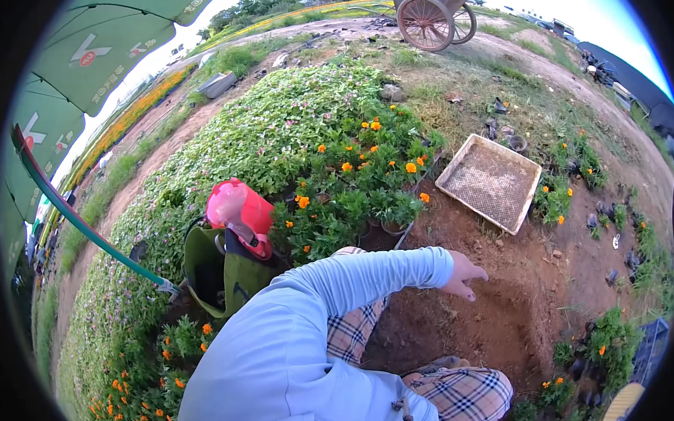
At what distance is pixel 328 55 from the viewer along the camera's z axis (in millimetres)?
2069

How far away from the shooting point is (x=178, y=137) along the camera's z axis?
80.58 inches

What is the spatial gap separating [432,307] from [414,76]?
1592 millimetres

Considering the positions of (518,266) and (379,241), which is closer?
(518,266)

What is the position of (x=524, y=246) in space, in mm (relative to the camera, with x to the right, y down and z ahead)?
(790, 148, 701)

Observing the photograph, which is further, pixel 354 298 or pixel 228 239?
pixel 228 239

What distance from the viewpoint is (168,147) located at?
2.108 m

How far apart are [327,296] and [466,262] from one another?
22.9cm

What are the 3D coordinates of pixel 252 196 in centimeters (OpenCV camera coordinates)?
(-31.6, -5.1, 79.8)

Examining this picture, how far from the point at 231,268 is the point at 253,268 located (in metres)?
0.101

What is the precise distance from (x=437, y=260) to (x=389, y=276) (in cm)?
7.5

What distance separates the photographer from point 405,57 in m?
1.587

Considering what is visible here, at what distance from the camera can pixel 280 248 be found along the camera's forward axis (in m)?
0.794

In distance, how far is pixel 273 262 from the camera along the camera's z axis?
85.9cm

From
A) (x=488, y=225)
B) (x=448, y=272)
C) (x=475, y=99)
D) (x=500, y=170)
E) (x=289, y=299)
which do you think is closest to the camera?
(x=289, y=299)

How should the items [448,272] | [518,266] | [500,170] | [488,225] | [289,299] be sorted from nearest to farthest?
[289,299] → [448,272] → [518,266] → [488,225] → [500,170]

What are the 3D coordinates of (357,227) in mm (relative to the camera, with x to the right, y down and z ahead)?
(73, 62, 816)

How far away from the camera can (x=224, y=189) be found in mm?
867

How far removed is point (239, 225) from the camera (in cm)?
90.6

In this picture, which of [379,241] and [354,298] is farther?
[379,241]

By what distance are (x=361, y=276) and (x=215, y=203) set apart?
0.765 metres

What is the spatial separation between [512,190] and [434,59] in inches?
61.58

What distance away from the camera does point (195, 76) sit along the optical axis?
14.547 feet
